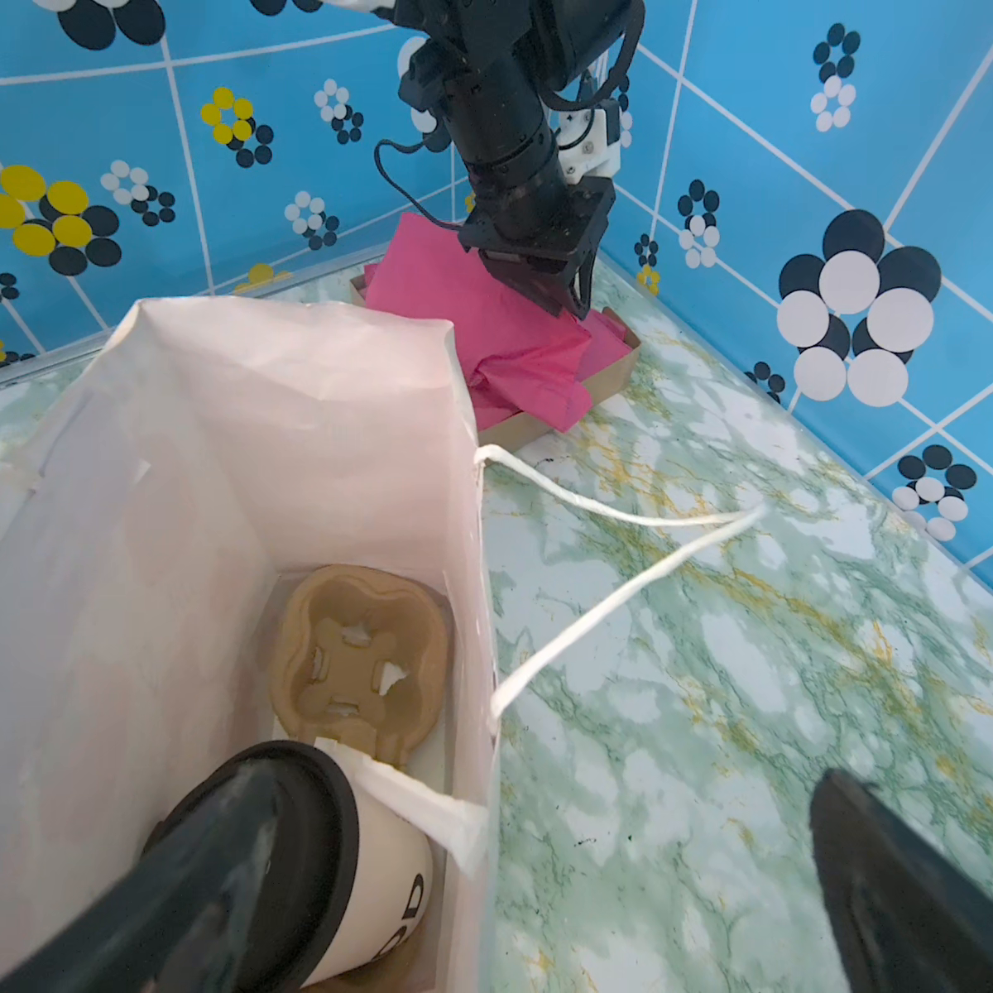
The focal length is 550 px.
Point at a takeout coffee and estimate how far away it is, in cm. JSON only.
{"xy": [381, 863], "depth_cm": 24.9}
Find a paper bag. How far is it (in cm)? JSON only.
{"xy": [218, 412], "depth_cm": 23.7}
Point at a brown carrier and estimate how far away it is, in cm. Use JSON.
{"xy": [361, 654], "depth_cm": 38.3}
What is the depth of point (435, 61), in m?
0.29
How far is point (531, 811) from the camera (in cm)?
36.2
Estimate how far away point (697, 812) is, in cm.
37.7
